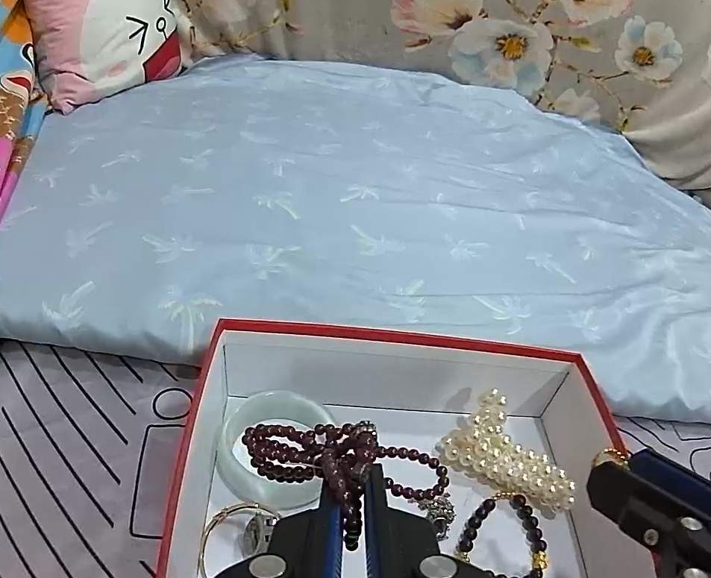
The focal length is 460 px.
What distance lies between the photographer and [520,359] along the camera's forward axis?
0.272 meters

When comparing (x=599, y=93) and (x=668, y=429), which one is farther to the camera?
(x=599, y=93)

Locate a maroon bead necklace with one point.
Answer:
[330, 453]

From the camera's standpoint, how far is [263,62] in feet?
2.763

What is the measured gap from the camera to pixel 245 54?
0.884m

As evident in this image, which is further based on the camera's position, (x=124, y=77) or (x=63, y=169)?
(x=124, y=77)

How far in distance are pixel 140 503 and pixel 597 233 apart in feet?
1.828

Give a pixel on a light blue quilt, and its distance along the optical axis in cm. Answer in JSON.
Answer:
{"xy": [353, 210], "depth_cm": 42.9}

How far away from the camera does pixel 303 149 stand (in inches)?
20.97

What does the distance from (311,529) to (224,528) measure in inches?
6.02

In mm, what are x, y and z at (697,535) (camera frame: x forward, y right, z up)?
(83, 92, -61)

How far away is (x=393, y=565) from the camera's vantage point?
74mm

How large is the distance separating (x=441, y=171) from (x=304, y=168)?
178mm

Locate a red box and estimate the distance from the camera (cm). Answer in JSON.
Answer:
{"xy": [185, 464], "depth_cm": 17.6}

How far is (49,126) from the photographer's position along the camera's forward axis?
1.742 feet

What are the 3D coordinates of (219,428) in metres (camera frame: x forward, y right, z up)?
(0.250, -0.079, -0.080)

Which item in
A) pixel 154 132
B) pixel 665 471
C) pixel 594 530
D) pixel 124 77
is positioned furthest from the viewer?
pixel 124 77

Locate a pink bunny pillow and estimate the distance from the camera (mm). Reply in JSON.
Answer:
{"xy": [99, 13], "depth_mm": 562}

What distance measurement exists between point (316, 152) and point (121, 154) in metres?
0.228

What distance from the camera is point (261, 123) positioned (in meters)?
0.591

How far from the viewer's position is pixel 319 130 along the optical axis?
602 mm
